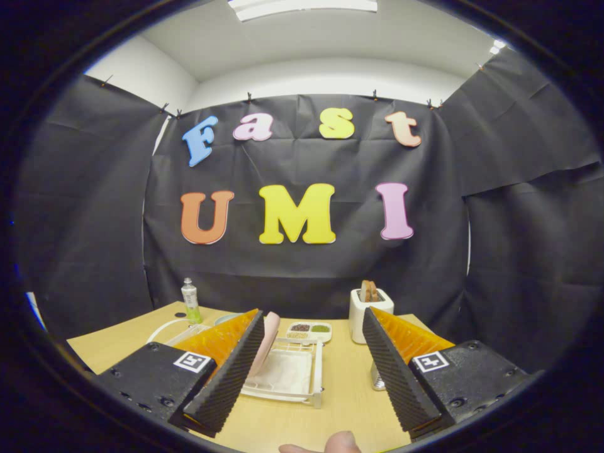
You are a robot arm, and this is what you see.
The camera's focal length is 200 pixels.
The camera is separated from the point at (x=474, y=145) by 26 in.
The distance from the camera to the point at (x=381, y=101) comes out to 39 in.
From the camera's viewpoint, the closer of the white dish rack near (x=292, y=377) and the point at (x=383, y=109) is the white dish rack near (x=292, y=377).
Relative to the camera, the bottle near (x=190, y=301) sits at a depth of 25 in.
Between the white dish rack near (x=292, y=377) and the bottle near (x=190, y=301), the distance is 20 in.
